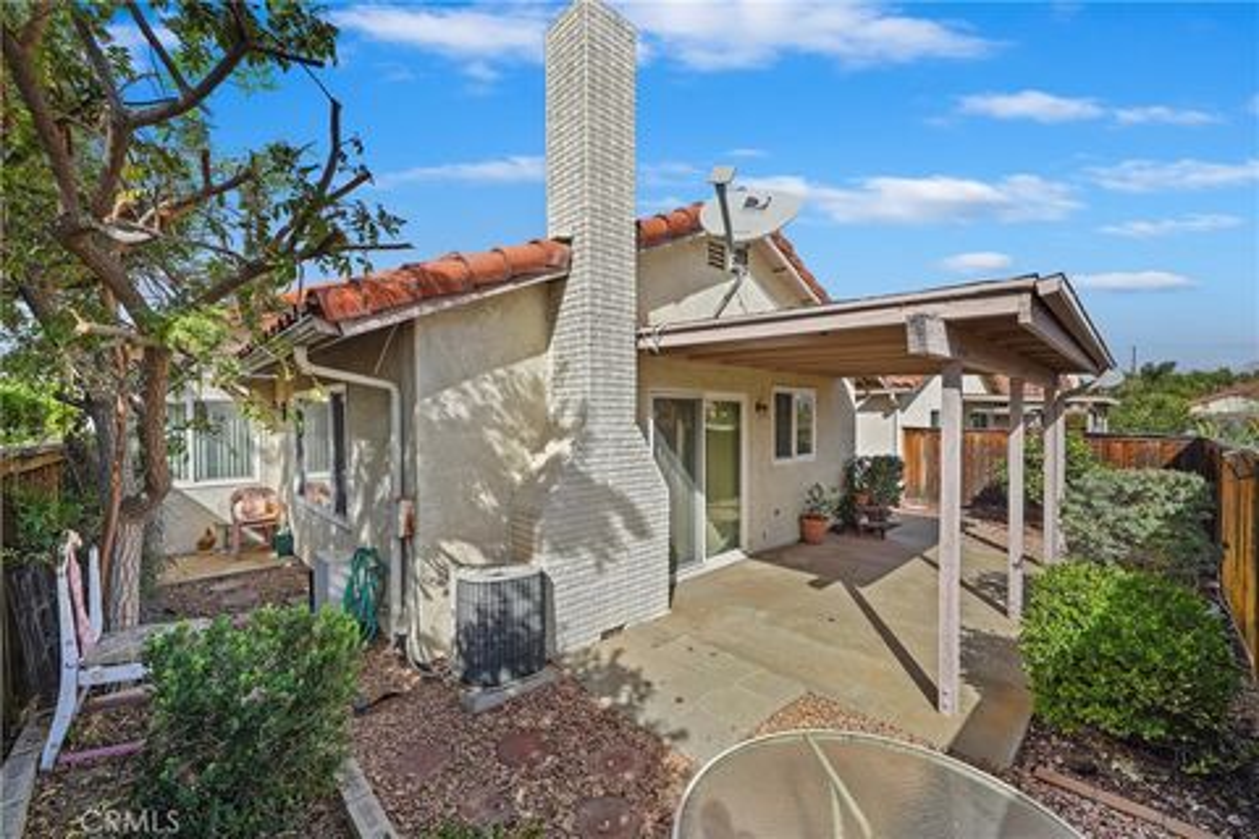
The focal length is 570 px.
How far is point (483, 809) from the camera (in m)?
3.714
